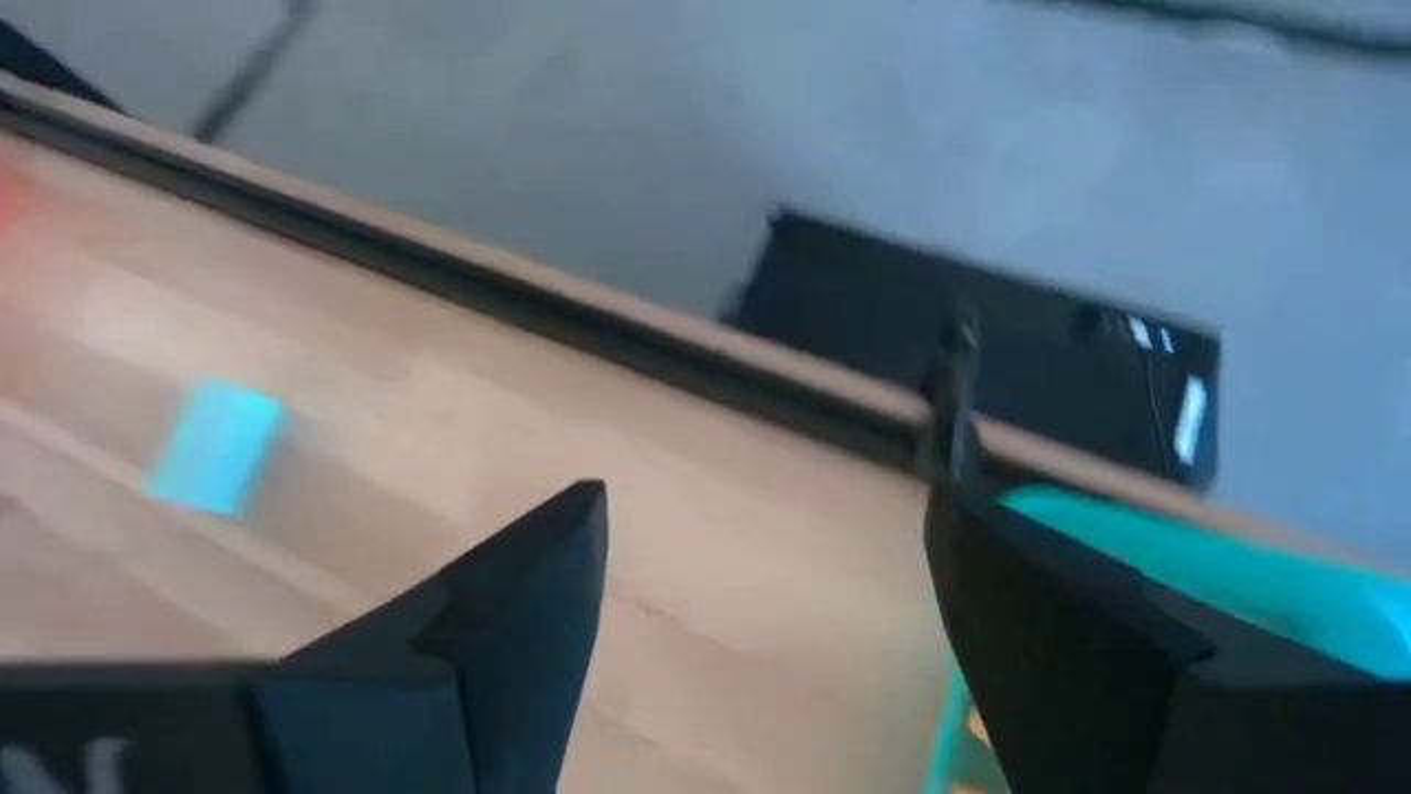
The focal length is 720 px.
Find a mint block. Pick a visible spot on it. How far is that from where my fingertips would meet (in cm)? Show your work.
Where the fingertips would meet: pixel (772, 518), depth ≈ 10.9 cm
Mint block: pixel (212, 448), depth ≈ 34.9 cm
Forward = object depth − fingertip depth = 34.9 − 10.9 = 24.0 cm
Right of the fingertips ≈ -25.2 cm
Down from the fingertips ≈ 0.7 cm
Distance = √(forward² + right² + down²) = √(24.0² + (-25.2)² + 0.7²) = 34.8 cm
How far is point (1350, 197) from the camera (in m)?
1.166
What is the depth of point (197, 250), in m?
0.431
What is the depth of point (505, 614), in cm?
6.4
